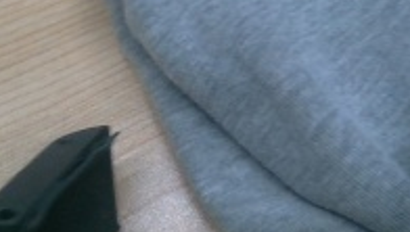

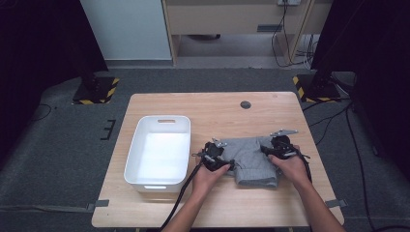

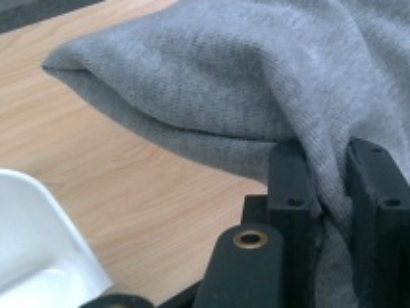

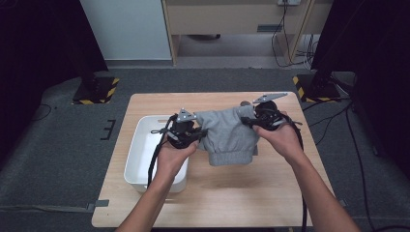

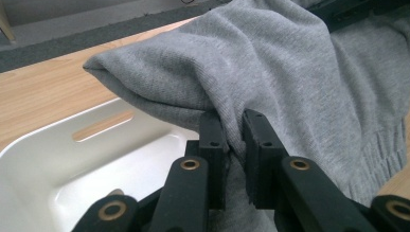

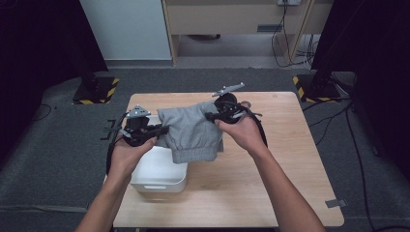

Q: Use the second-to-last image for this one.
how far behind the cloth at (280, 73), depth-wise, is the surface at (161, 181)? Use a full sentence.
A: Compared with the cloth at (280, 73), the surface at (161, 181) is farther from the lens by 16.2 cm.
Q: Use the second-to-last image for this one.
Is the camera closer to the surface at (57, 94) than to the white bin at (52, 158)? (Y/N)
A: N
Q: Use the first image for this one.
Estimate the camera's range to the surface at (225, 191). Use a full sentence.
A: The distance between the lens and the surface at (225, 191) is 9.3 cm.
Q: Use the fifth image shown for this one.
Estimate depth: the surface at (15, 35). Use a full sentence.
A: In camera coordinates, the surface at (15, 35) has a depth of 128.4 cm.
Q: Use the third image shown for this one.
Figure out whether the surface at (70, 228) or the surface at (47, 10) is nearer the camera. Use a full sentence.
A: Of the surface at (70, 228) and the surface at (47, 10), the one nearer the lens is the surface at (70, 228).
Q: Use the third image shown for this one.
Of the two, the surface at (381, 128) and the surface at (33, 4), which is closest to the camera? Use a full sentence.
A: Of the surface at (381, 128) and the surface at (33, 4), the one in front from the camera's view is the surface at (381, 128).
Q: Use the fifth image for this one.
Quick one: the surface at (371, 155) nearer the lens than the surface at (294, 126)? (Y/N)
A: N
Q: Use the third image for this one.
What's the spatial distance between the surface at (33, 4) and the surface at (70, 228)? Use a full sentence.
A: The surface at (33, 4) and the surface at (70, 228) are 140.7 cm apart.
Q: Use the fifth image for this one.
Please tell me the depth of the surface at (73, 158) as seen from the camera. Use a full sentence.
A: The range from the camera to the surface at (73, 158) is 26.9 cm.
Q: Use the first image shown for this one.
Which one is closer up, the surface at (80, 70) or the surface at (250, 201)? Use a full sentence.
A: Depth-wise, of the surface at (80, 70) and the surface at (250, 201), the nearer is the surface at (250, 201).
